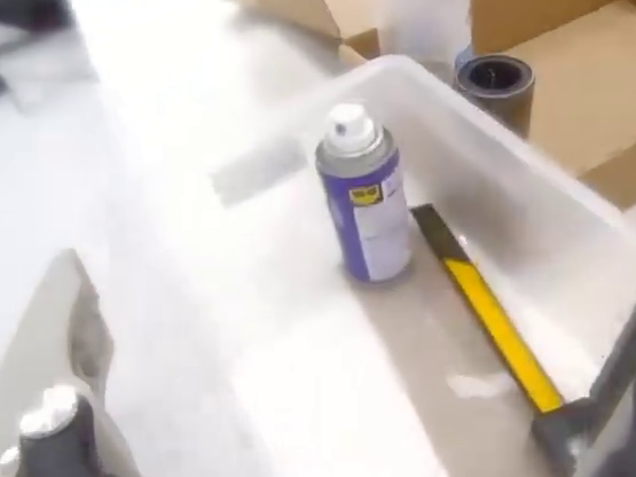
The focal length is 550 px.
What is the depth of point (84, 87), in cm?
201.9
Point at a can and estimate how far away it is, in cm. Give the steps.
Pixel: (362, 202)
Edges: (328, 203), (402, 181)
Apparent size = √((402 − 328)² + (203 − 181)²) = 77 px
Real size ≈ 4.1 cm
Depth = focal length × real size / apparent size = 550 × 4.1 / 77 = 29.3 cm
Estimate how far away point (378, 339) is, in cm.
31.7
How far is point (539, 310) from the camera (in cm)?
31.3
